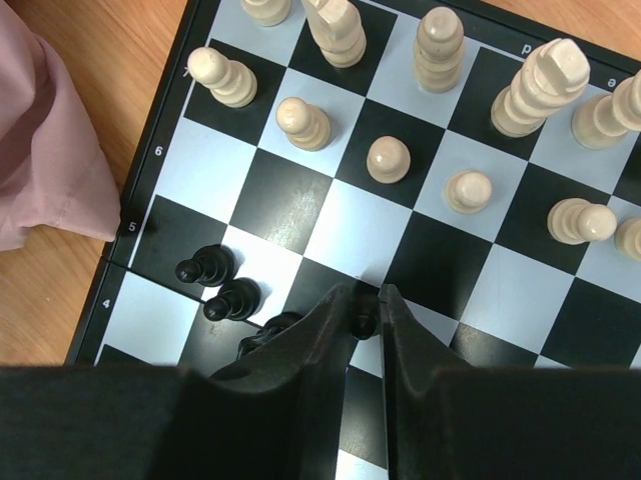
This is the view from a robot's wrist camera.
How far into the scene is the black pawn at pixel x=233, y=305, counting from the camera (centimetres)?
15.6 centimetres
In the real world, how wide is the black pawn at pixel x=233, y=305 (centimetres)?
1.9 centimetres
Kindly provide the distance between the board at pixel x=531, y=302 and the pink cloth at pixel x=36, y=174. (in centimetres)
17.8 centimetres
